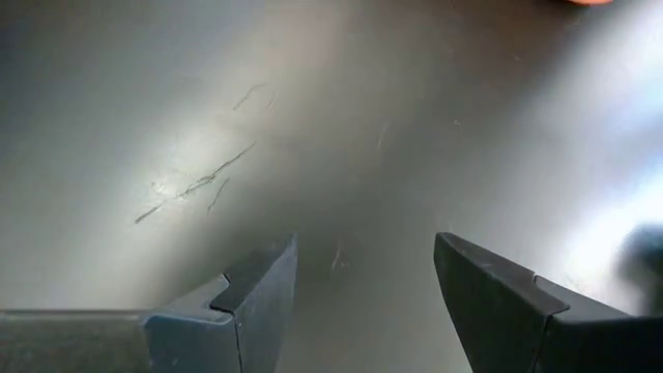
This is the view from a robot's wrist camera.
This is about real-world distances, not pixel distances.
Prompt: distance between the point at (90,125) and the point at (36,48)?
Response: 4.1 centimetres

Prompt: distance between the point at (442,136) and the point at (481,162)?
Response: 2.8 centimetres

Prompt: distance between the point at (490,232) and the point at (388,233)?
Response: 6.3 centimetres

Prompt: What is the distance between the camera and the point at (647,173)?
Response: 22.9 centimetres

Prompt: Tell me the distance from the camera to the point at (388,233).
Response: 18.0 centimetres

